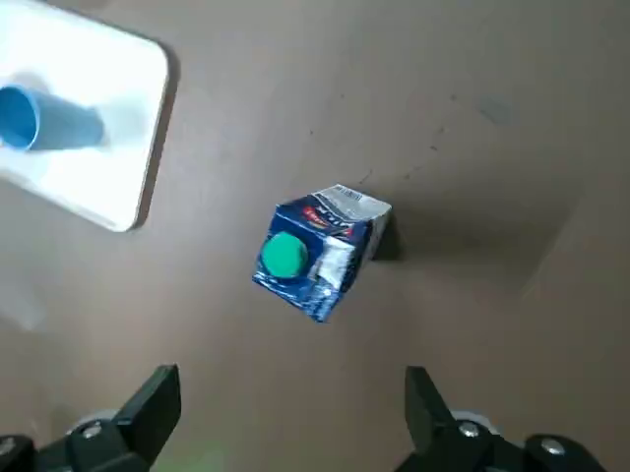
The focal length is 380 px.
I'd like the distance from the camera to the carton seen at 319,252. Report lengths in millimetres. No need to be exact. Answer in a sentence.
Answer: From the look of it, the carton seen at 319,252 is 280 mm from the camera.
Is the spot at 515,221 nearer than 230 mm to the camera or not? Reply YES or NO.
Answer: NO
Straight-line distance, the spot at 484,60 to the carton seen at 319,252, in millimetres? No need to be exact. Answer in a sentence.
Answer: The 3D distance between the spot at 484,60 and the carton seen at 319,252 comes to 284 mm.
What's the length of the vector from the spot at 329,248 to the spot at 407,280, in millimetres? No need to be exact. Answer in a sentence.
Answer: The vector from the spot at 329,248 to the spot at 407,280 has a length of 211 mm.
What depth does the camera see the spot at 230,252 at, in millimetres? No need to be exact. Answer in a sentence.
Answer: The spot at 230,252 is at a depth of 519 mm.
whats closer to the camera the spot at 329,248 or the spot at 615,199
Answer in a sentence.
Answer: Depth-wise, of the spot at 329,248 and the spot at 615,199, the nearer is the spot at 329,248.
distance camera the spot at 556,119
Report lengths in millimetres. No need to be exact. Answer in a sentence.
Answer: The distance between the camera and the spot at 556,119 comes out to 382 mm.
